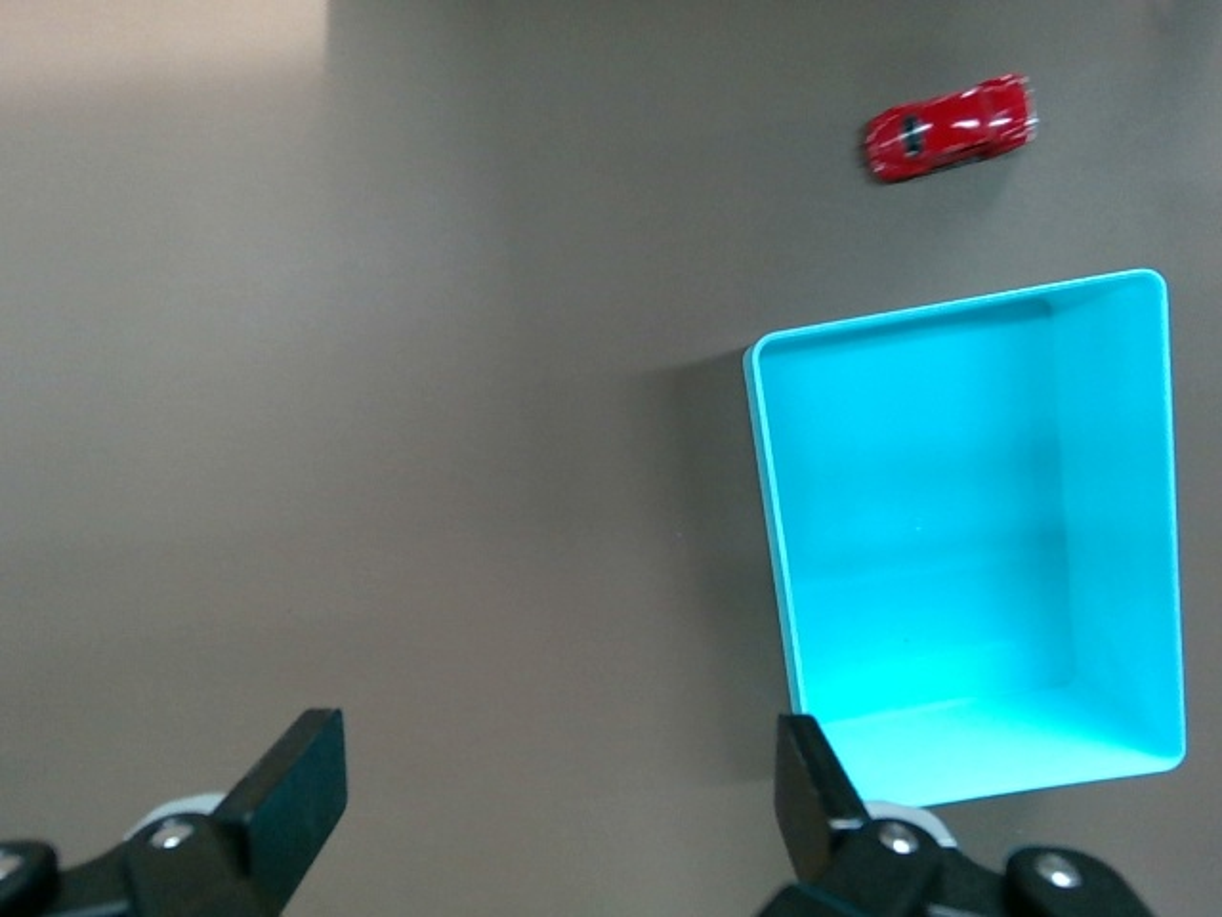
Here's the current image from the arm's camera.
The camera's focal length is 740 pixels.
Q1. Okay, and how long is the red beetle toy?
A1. 0.112 m

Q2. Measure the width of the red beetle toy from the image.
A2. 0.046 m

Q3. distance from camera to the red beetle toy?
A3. 0.495 m

